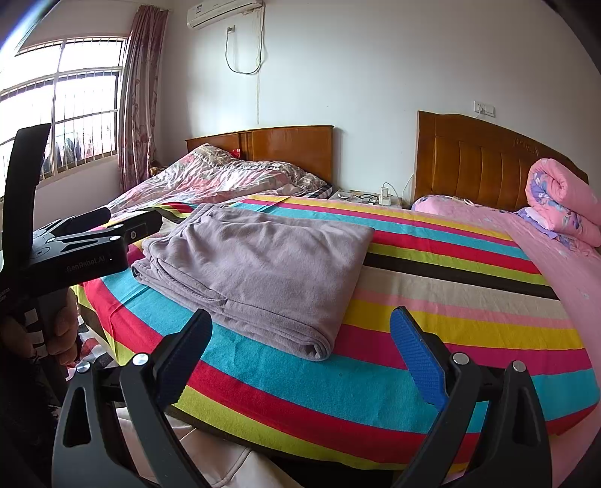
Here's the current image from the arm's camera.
**Question:** distance camera the surface at <228, 328>
Give it in inches. Round it.
**Answer:** ~9 inches

**Question:** How far from the camera would you say the surface at <210, 73> is? Give it in inches. Round it.
**Answer:** ~65 inches

**Question:** Tell me the distance from the viewpoint to the surface at <263, 245>. Give it in inches. Round it.
**Answer:** ~12 inches

**Question:** Which sits further from the lens, the surface at <313, 378> or the surface at <138, 357>?
**Answer:** The surface at <313, 378>

**Question:** How far does the surface at <409, 100> lie from the point of view of this shot? Give it in inches. Round it.
**Answer:** ~50 inches

**Question:** What's the z-distance of the surface at <447, 187> from the camera? Give it in inches. Round it.
**Answer:** ~50 inches

**Question:** distance the surface at <138, 357> and the surface at <263, 245>
Give it in inches. Round it.
**Answer:** ~10 inches

